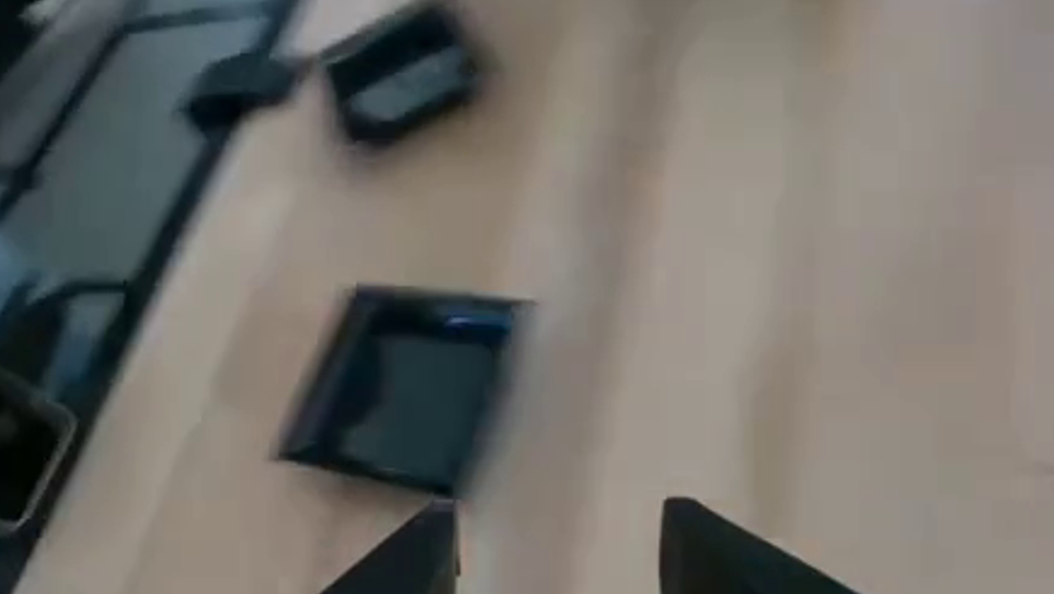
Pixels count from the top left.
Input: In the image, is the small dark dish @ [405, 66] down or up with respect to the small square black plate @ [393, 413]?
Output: up
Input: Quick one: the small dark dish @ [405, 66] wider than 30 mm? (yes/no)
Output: yes
